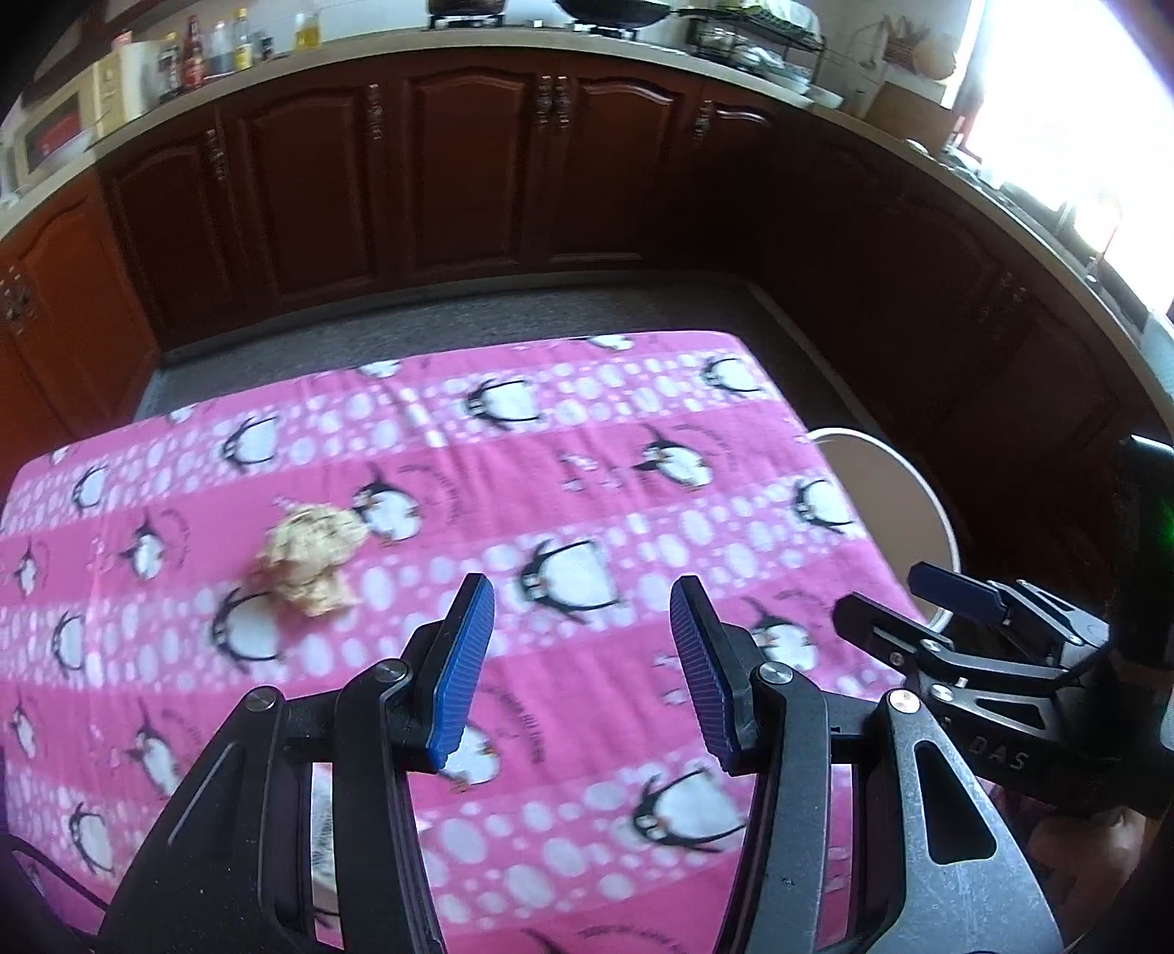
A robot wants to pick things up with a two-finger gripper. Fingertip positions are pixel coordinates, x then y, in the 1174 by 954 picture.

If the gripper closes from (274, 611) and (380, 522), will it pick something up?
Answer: Yes

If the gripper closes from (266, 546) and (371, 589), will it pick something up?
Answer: Yes

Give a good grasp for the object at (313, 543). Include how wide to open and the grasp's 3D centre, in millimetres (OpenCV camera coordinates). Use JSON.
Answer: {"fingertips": [[269, 597], [380, 528]], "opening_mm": 78, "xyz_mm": [-140, 45, 215]}

